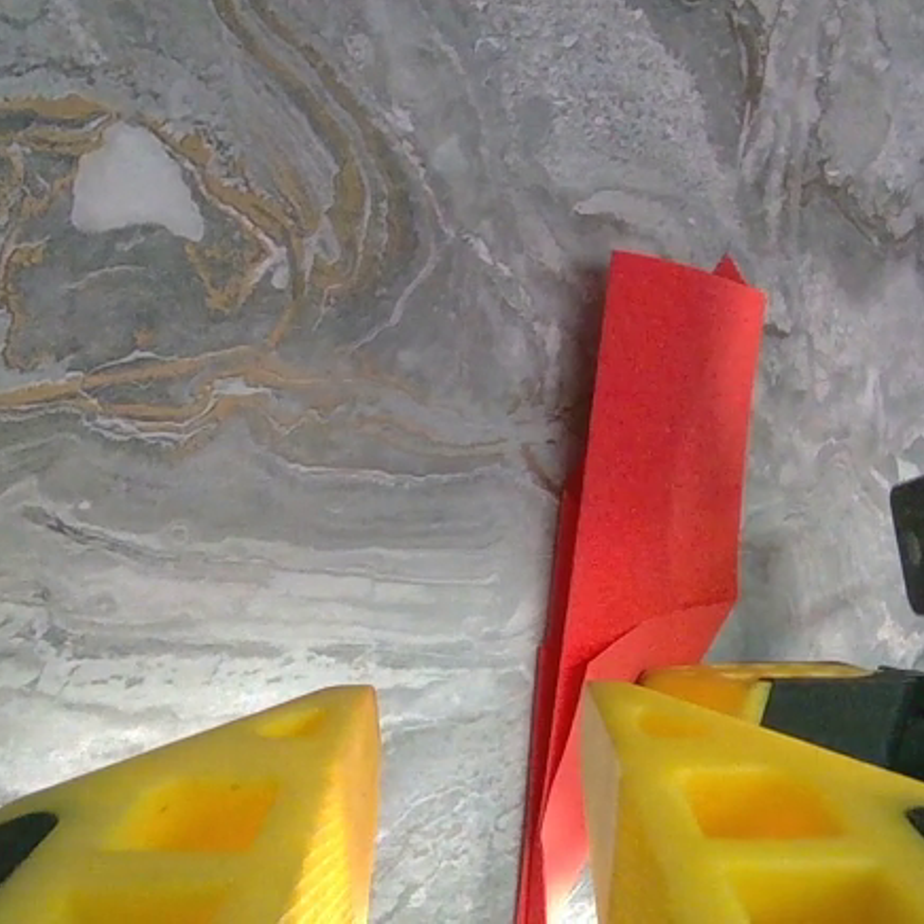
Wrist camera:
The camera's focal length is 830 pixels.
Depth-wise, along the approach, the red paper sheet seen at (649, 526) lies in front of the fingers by 5.1 in.
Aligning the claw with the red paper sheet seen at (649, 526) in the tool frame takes 1.9 in right and 2.2 in down.
